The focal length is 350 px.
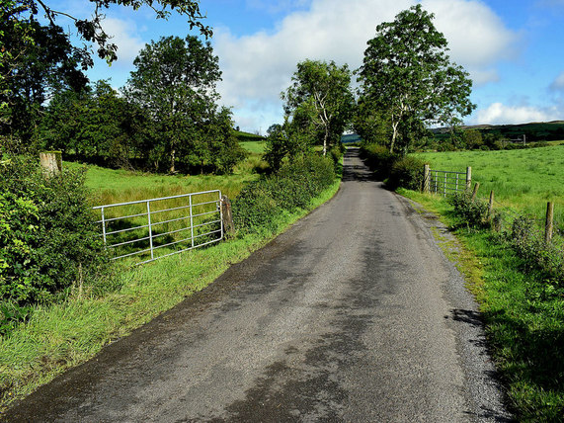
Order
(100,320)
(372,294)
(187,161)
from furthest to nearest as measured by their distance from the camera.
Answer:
(187,161) > (372,294) > (100,320)

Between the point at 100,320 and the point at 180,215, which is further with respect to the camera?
the point at 180,215

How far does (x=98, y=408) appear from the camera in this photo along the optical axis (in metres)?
3.46

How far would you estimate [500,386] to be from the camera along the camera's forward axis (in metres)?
3.86

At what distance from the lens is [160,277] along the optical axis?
7.24 m

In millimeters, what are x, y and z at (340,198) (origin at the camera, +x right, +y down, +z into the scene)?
(3708, -857, 22605)

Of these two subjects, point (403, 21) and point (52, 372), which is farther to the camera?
point (403, 21)

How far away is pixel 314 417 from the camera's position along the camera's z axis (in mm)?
3317

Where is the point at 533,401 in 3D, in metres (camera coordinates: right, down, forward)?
(2.47, 1.86, 3.49)

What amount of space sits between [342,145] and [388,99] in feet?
155

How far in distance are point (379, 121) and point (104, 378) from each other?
3745 cm

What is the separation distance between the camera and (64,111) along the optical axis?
44.1 m

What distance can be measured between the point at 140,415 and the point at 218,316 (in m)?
2.33

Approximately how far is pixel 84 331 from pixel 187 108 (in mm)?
40476

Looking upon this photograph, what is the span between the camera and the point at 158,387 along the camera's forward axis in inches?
149

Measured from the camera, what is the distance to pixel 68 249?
5.41 meters

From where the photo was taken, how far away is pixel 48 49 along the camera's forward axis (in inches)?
338

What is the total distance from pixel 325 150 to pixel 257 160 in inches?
417

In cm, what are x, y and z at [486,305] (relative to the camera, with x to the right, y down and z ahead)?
(345, 159, 600)

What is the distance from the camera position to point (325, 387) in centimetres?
379

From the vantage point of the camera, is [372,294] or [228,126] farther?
[228,126]

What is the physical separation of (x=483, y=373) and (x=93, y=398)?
429 cm

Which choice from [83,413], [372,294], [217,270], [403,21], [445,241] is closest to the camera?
[83,413]
